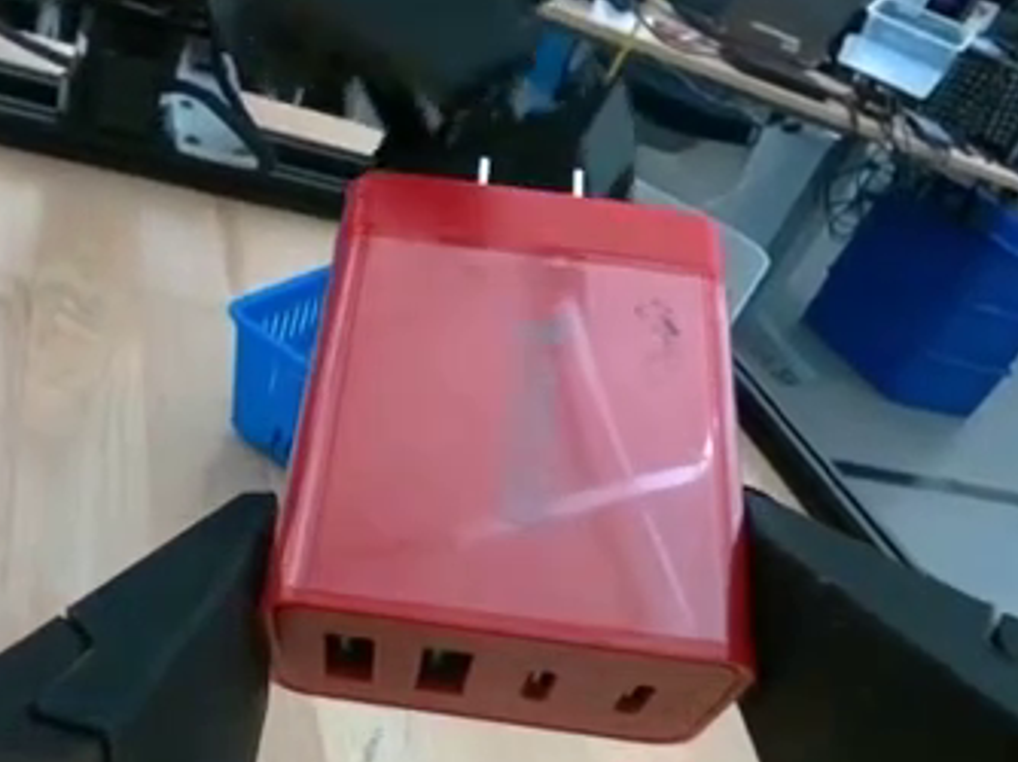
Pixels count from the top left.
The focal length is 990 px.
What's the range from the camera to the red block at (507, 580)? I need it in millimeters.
It's about 91 mm away.
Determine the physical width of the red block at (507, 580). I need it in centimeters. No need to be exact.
The red block at (507, 580): about 4 cm.
